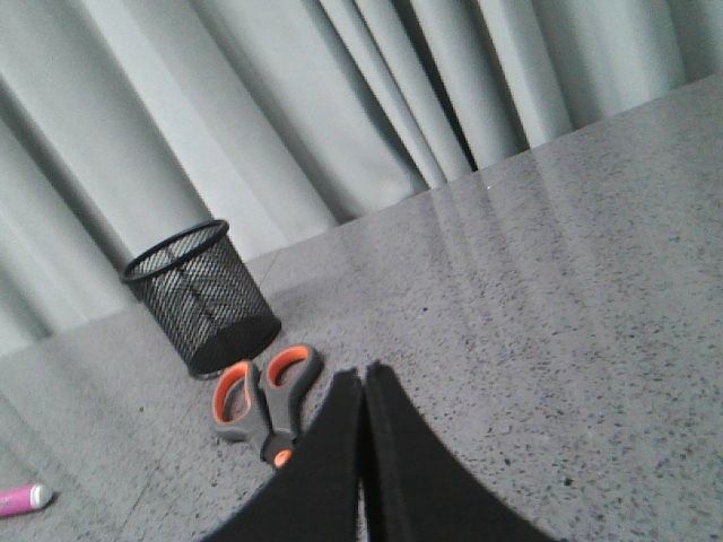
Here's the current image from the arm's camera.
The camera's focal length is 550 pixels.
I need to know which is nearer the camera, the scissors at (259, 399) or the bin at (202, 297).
the scissors
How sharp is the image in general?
Fairly soft and grainy
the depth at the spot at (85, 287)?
70.4 cm
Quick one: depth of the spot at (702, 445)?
20.1 cm
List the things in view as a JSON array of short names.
["black mesh cup", "grey and orange scissors", "pink pen-like object", "speckled grey surface", "pale curtain", "dark gripper fingers"]
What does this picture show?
A tilted view of a speckled grey surface with a black mesh cup, grey and orange scissors and part of a pink pen-like object on it, a pale curtain behind, and dark gripper fingers at the bottom edge.
